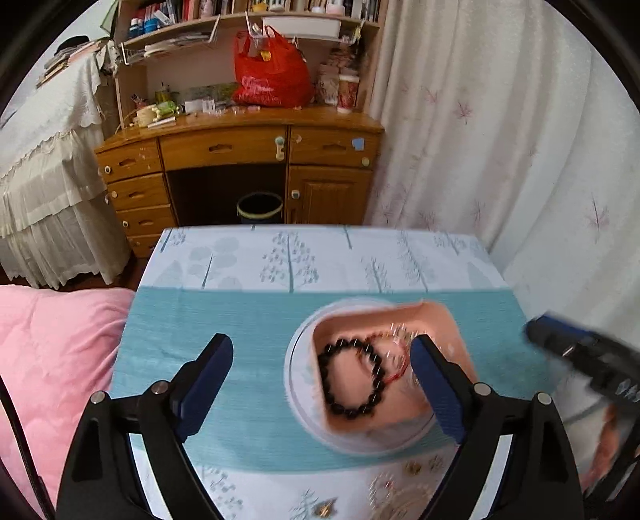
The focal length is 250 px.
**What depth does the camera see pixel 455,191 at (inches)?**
roughly 21.9 in

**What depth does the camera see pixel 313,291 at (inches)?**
roughly 13.4 in

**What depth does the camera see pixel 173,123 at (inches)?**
roughly 27.4 in

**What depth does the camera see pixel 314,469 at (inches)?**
roughly 7.4 in

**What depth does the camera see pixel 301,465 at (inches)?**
roughly 7.5 in

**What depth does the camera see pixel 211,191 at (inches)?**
roughly 48.2 in

